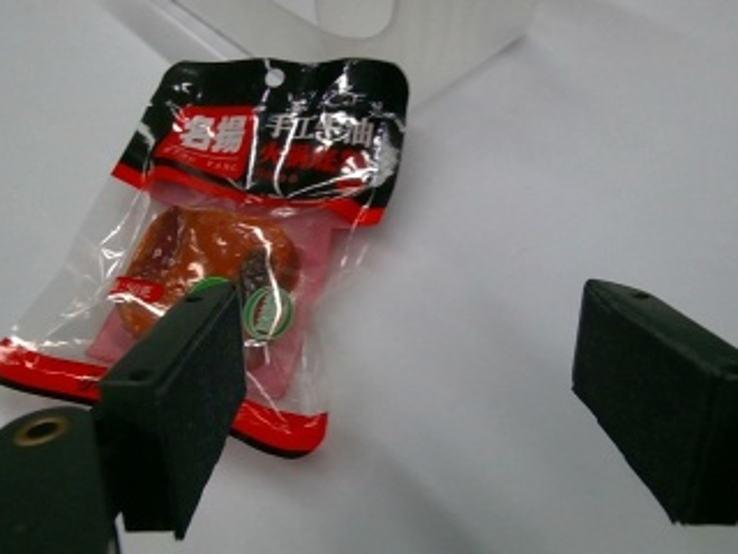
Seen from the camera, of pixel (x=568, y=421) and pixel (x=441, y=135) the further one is pixel (x=441, y=135).
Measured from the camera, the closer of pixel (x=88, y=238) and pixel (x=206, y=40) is pixel (x=88, y=238).
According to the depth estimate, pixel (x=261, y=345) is 6.9 in from the camera.
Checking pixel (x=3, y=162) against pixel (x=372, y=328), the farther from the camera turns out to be pixel (x=3, y=162).
